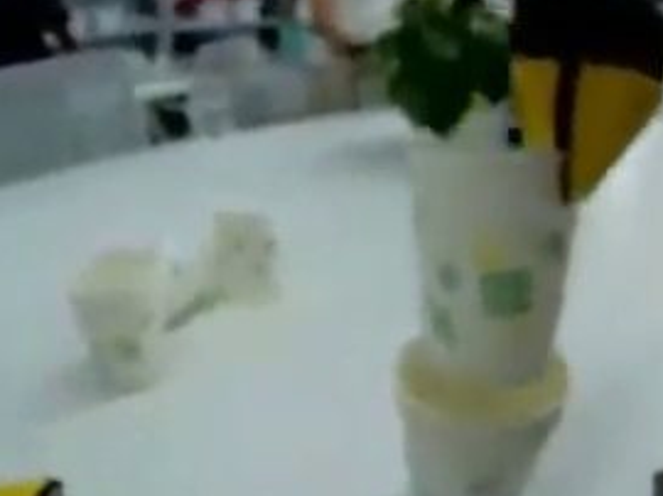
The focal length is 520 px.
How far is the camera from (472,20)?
2.571 feet

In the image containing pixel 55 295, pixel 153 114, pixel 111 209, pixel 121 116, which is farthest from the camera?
pixel 153 114

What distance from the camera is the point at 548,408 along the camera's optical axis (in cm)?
17.7

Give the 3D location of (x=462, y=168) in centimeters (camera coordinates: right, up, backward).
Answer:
(4.1, 2.5, -16.1)

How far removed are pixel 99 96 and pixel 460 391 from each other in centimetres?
117.5

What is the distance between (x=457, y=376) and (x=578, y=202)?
0.253 feet

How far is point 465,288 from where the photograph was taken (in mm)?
172

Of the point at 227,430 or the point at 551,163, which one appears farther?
the point at 227,430

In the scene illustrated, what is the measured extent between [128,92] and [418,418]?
1187 millimetres

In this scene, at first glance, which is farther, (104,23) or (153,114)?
(104,23)

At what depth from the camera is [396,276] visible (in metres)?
0.504

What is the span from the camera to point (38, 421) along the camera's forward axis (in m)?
0.308

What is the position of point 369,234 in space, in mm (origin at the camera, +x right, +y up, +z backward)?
(44, 16, -605)

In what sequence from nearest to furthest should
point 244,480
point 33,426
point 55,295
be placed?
1. point 244,480
2. point 33,426
3. point 55,295

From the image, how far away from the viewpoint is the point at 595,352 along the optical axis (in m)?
0.362

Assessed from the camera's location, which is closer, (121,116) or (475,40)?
(475,40)

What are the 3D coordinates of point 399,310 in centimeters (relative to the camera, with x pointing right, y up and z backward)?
(5.7, -5.3, -44.0)

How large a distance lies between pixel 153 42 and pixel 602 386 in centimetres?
525.2

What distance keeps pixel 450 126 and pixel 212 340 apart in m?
0.589

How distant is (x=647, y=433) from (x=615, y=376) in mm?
63

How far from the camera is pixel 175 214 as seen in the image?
0.706 m

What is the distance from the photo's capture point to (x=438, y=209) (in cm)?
17.1

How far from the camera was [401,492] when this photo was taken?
0.257 m
